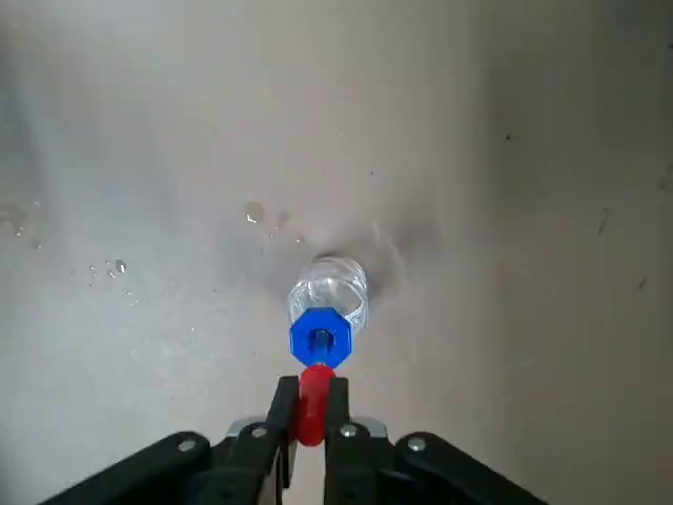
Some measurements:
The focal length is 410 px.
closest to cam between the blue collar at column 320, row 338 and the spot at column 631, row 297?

The blue collar at column 320, row 338.

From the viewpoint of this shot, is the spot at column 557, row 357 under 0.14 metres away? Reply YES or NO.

NO.

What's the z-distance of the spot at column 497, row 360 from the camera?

0.334 metres.

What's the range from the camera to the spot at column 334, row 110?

0.303 metres.

